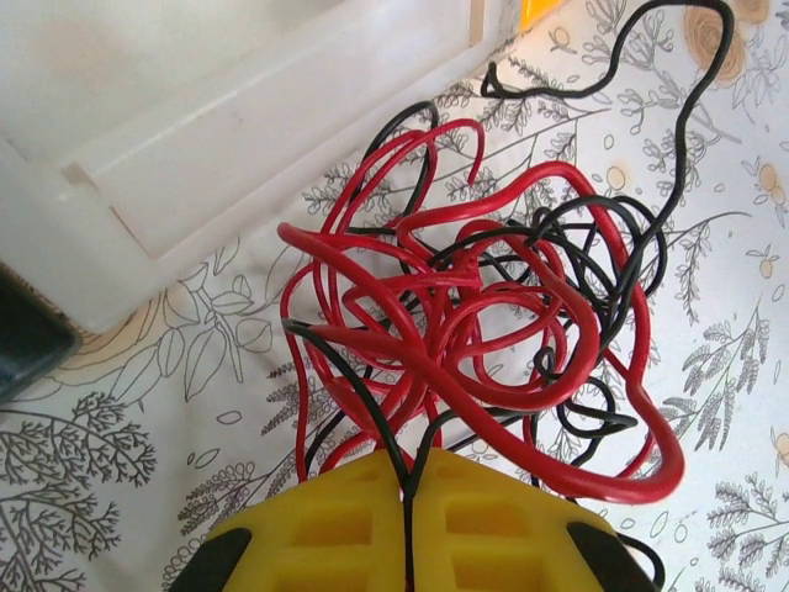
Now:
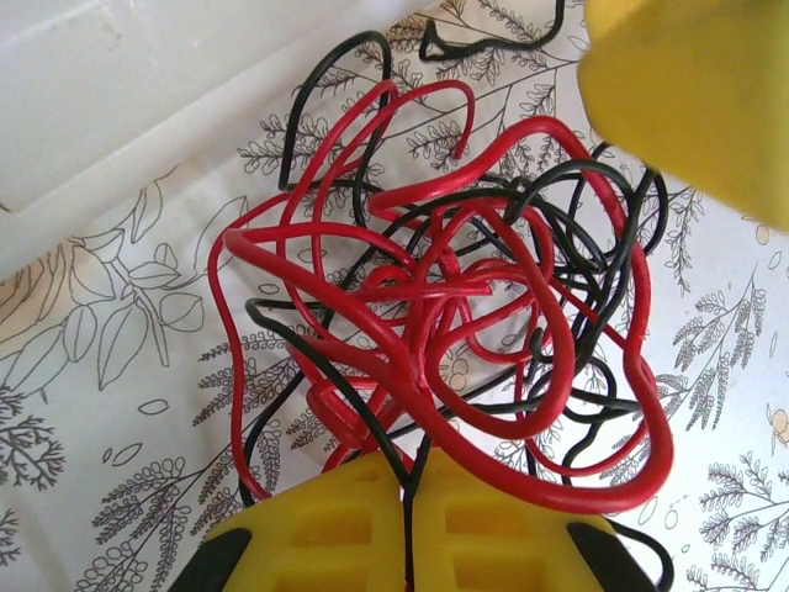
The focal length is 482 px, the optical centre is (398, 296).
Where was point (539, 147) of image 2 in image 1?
[561, 191]
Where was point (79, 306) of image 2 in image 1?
[170, 329]
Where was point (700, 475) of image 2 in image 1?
[708, 493]
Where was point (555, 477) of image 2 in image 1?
hidden
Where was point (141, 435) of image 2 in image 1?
[218, 442]
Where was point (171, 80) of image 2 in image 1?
[274, 150]
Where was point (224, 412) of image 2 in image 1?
[288, 424]
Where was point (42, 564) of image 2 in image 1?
[138, 550]
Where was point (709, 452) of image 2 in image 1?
[716, 471]
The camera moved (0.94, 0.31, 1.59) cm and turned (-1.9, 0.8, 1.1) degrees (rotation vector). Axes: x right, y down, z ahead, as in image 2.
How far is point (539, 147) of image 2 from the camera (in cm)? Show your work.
In image 1: (561, 191)
Lens distortion: small
With the camera's turn undone = (561, 191) rotated by (1.9, -0.8, -1.1) degrees = (553, 172)
Disparity in y = 172 - 147 = 25 px
Pixels from centre = 172 - 296 = -124 px
Depth = (focal length * move down - pixels from centre * move ahead) / disparity = (482 * 0.31 - (-124) * 1.59) / 25 = (149.42 - (-197.16)) / 25 = 346.58 / 25 = 13.9 cm
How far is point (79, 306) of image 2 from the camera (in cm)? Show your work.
In image 1: (170, 329)
Lens distortion: small
With the camera's turn undone = (170, 329) rotated by (1.9, -0.8, -1.1) degrees = (163, 318)
Disparity in x = 163 - 79 = 84 px
Pixels from centre = 163 - 398 = -235 px
Depth = (focal length * move right - pixels from centre * move ahead) / disparity = (482 * 0.94 - (-235) * 1.59) / 84 = (453.08 - (-373.65)) / 84 = 826.73 / 84 = 9.8 cm
